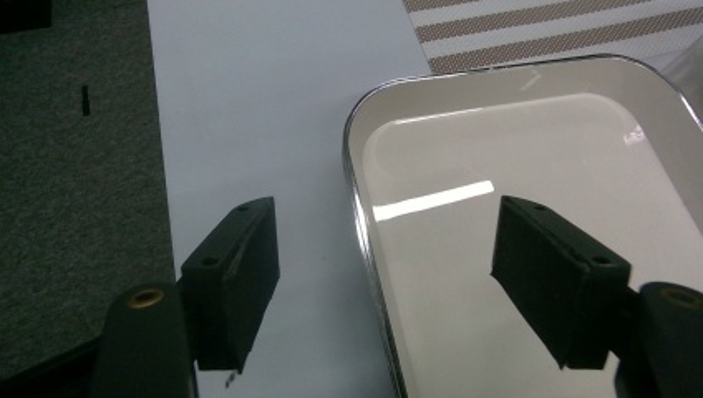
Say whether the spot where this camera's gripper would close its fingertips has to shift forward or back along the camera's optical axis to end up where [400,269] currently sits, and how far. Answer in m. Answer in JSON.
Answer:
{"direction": "forward", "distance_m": 0.037}

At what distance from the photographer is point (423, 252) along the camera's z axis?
6.03 inches

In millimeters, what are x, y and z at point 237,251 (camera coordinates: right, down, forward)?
(-24, 11, 76)

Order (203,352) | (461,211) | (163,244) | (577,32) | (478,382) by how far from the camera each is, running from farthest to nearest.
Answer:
1. (163,244)
2. (577,32)
3. (461,211)
4. (478,382)
5. (203,352)

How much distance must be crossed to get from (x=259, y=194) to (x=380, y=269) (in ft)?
0.209

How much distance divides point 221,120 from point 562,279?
0.518 ft

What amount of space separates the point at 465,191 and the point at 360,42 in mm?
99

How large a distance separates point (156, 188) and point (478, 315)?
0.934 metres

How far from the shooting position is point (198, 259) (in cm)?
7.0

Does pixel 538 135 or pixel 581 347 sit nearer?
pixel 581 347

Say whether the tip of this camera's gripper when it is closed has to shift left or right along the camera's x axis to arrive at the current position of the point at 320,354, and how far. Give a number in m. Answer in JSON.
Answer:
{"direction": "left", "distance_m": 0.022}

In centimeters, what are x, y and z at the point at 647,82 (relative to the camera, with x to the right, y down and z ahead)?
(13.4, -5.3, 16.1)

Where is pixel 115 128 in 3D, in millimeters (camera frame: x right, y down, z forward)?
(-635, -189, 957)

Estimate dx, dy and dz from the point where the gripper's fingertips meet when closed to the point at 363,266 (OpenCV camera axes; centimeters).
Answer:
(-0.5, 2.1, 3.9)

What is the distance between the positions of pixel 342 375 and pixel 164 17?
20.4 cm

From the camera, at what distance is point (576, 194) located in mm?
165

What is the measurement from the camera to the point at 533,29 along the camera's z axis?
0.664ft

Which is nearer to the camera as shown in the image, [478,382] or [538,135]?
[478,382]

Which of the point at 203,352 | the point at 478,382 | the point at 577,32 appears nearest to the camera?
the point at 203,352

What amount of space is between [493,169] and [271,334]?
0.399 ft

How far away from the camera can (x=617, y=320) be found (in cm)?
6.8

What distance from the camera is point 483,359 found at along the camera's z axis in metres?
0.140

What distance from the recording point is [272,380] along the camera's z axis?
137 mm

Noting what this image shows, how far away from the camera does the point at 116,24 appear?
3.531 feet

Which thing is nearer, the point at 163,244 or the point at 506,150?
the point at 506,150

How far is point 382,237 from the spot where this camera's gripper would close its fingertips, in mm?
42

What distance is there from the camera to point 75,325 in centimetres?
80.3
